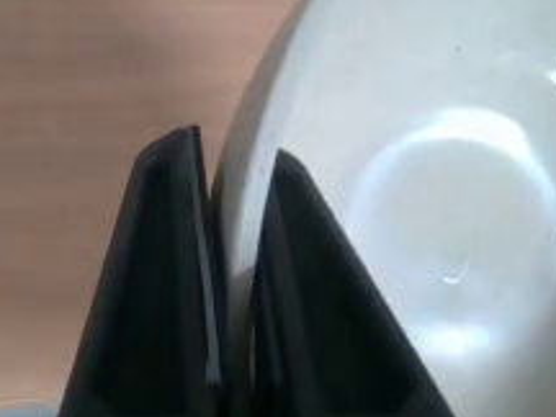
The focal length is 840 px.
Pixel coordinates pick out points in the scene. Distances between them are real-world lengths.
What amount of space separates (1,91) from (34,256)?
5.6 centimetres

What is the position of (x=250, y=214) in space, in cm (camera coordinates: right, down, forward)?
(-0.4, 0.1, 9.9)

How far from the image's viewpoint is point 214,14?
30.4 centimetres

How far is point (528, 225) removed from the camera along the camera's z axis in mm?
185

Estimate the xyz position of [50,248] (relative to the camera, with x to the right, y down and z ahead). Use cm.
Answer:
(-6.9, 1.2, 24.5)

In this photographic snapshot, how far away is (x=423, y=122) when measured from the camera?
172 millimetres

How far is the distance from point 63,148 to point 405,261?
0.13m

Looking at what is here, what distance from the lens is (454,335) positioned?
17.9 cm

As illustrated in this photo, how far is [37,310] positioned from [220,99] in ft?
0.33

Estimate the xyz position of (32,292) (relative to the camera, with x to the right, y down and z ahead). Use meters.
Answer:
(-0.072, 0.025, 0.238)

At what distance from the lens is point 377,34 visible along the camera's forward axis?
150mm

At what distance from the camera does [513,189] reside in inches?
7.20

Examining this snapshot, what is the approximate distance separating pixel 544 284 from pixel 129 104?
14.7cm

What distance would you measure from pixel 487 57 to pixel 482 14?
1.1cm

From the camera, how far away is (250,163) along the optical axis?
0.10 meters

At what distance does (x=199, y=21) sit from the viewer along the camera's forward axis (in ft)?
0.98

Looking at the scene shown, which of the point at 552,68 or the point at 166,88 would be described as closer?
the point at 552,68

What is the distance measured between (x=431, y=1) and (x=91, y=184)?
13.9cm

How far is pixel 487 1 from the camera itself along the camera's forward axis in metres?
0.16
